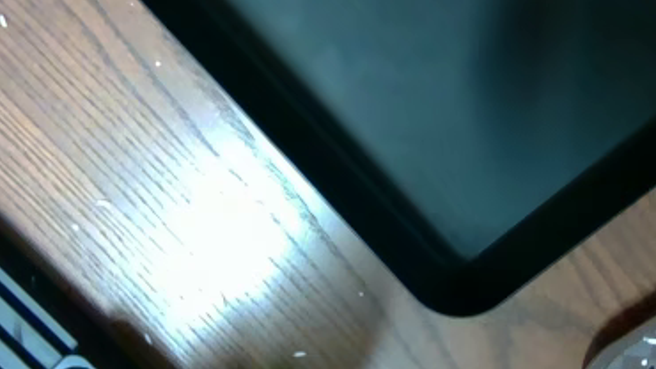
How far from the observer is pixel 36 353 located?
1.017ft

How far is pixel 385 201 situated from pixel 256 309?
3.56 inches

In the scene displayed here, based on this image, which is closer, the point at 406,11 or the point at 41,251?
the point at 406,11

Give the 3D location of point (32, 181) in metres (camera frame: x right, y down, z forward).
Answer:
(-0.153, -0.001, 0.310)

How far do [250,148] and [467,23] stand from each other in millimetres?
116

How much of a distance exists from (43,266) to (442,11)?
246 millimetres

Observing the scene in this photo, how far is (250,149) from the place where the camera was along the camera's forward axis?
283mm

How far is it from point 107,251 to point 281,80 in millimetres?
132

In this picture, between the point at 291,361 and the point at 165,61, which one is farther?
the point at 291,361

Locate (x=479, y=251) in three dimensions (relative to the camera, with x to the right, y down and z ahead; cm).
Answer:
(7.3, 3.2, 27.3)

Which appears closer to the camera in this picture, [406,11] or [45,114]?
[406,11]

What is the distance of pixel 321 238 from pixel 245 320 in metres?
0.062

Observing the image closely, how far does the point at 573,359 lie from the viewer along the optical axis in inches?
10.89

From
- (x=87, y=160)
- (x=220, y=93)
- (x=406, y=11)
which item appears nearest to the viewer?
(x=406, y=11)

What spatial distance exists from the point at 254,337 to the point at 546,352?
0.493 feet

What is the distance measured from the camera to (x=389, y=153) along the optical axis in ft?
0.886

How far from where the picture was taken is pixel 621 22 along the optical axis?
239 mm

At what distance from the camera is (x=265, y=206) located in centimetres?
28.8

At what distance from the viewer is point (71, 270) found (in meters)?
0.318

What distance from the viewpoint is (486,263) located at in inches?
10.68

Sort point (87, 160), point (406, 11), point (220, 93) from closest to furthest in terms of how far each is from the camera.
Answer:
point (406, 11), point (220, 93), point (87, 160)

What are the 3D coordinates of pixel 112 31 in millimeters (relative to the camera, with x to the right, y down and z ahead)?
(-102, -73, 283)

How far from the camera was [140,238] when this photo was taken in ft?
1.002
